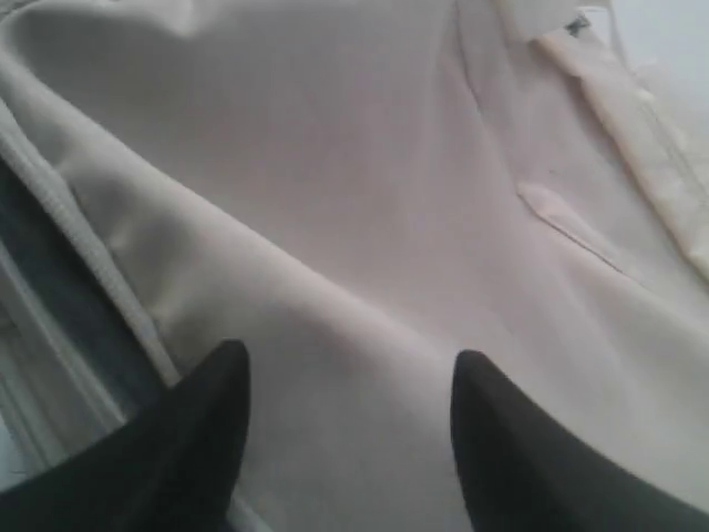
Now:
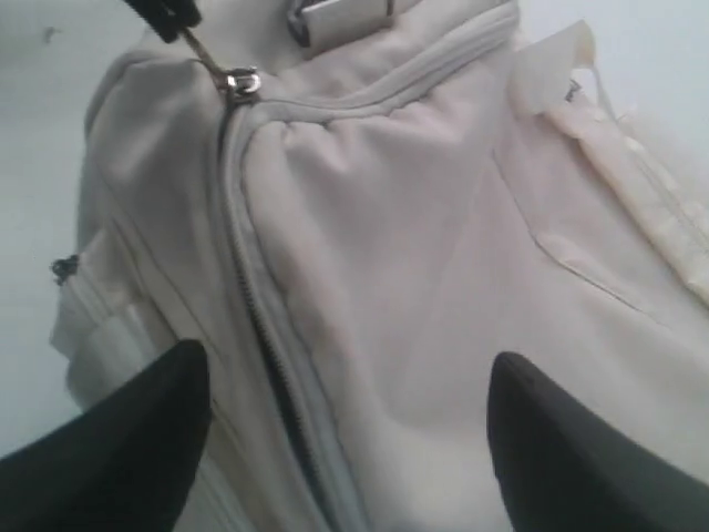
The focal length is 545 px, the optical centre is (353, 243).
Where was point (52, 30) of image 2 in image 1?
out of view
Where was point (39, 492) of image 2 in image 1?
on the gripper
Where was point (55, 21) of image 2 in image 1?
out of view
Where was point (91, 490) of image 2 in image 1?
on the gripper
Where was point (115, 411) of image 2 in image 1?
on the gripper
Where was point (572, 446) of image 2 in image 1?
on the gripper
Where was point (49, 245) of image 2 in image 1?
out of view
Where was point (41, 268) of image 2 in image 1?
out of view
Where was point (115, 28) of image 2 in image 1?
out of view
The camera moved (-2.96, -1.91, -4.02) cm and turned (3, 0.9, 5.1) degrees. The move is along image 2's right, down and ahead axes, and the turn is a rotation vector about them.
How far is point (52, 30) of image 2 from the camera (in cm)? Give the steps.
Same point in image 1: out of view, so can't triangulate
Depth by eye ≈ 42.3 cm
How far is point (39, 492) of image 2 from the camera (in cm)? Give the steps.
Same point in image 1: it moves with the camera, so can't triangulate
Depth by eye ≈ 6.3 cm
